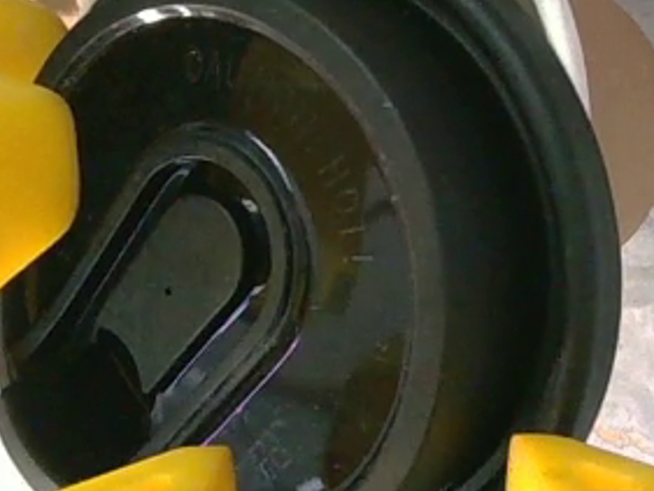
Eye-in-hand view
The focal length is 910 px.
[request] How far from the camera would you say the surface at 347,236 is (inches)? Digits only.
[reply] 3.6
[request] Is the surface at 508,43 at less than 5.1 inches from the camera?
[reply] Yes
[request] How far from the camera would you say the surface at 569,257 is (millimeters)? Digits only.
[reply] 90
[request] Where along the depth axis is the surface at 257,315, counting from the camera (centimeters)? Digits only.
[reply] 10.1
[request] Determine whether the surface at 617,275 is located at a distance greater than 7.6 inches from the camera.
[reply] No
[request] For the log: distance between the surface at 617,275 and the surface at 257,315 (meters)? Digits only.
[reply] 0.038
